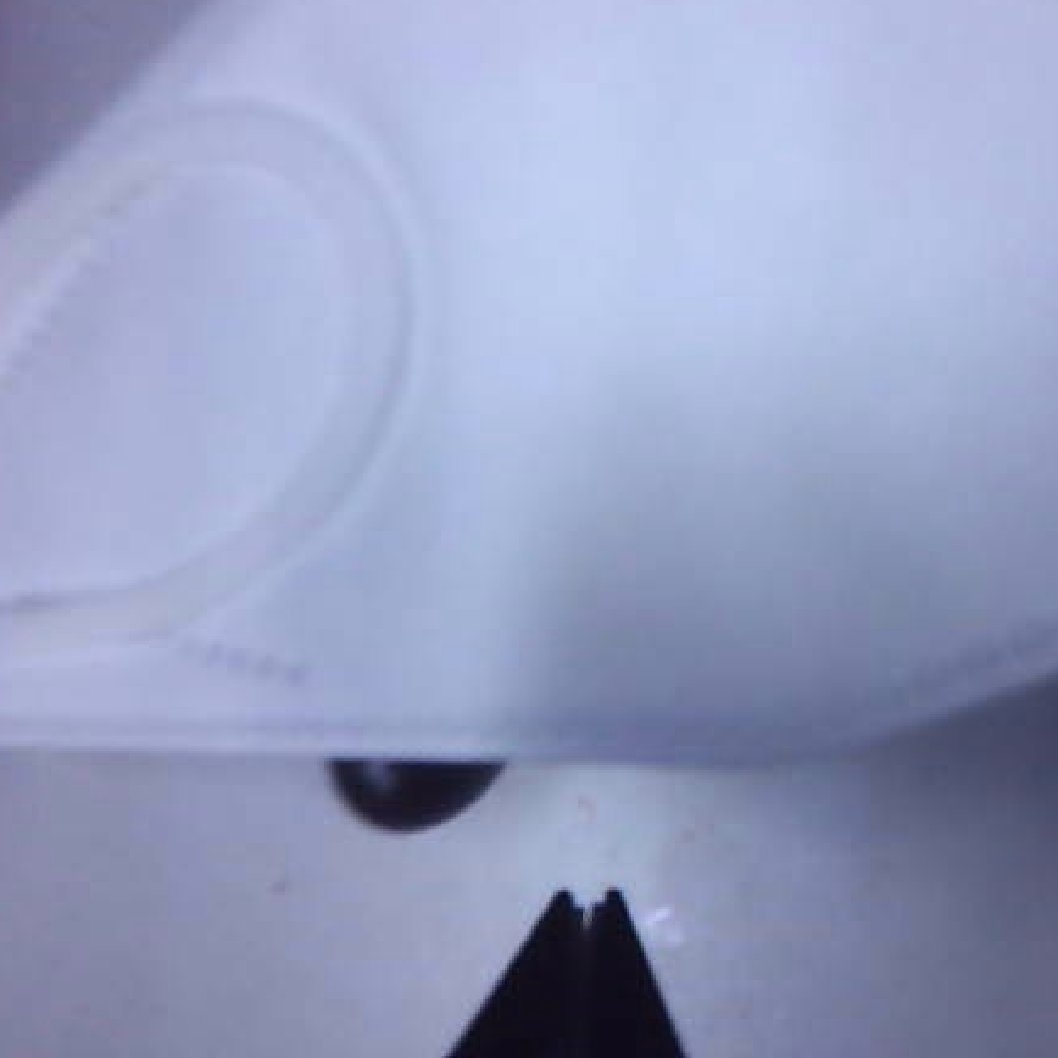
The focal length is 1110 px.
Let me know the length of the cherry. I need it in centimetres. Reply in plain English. It measures roughly 1.4 cm.
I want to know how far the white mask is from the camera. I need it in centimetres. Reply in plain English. Around 11.7 cm.
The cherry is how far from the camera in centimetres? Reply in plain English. Roughly 11.0 cm.
